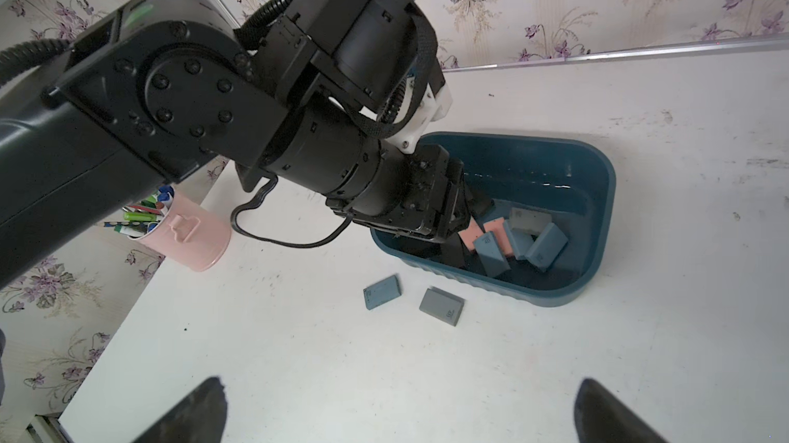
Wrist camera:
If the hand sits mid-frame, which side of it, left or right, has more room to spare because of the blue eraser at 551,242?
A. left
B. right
A
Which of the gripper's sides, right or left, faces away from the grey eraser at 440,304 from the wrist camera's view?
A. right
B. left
B
